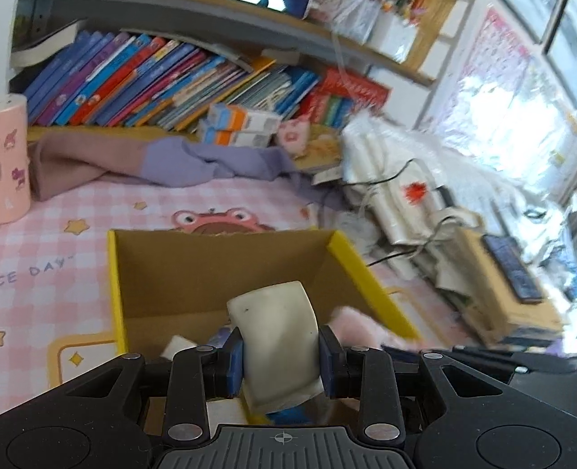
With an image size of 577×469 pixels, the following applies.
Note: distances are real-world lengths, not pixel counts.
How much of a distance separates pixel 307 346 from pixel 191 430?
0.255 ft

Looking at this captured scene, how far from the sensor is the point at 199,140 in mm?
640

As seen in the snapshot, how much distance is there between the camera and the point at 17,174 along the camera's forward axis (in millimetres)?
323

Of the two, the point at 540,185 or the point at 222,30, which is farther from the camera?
the point at 540,185

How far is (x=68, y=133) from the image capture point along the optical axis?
18.03 inches

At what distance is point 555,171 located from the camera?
211.6 cm

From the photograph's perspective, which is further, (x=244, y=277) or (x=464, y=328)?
(x=464, y=328)

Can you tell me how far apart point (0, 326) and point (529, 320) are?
68.8cm

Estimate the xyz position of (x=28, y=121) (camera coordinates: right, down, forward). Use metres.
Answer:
(-0.494, -0.225, 0.472)

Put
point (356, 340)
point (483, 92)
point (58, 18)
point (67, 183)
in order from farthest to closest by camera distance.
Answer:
point (483, 92) > point (58, 18) > point (67, 183) > point (356, 340)

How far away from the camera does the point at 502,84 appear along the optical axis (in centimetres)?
123.4

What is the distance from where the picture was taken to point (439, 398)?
0.226 ft

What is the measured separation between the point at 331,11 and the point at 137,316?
0.593 m

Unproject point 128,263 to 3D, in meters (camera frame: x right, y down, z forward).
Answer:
(-0.139, 0.024, 0.269)

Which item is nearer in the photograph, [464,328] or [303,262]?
[303,262]

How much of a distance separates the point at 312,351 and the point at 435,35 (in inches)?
33.96

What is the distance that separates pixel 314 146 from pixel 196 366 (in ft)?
2.281

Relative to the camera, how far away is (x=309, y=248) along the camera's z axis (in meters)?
0.362

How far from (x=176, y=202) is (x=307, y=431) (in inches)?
19.50

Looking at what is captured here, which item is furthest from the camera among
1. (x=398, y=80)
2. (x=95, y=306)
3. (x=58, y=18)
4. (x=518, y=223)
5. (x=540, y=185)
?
(x=540, y=185)

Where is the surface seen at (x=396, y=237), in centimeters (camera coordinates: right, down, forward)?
(17.5, 0.4, 52.5)

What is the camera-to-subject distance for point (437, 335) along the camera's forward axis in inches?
18.04

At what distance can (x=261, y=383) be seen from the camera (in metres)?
0.123
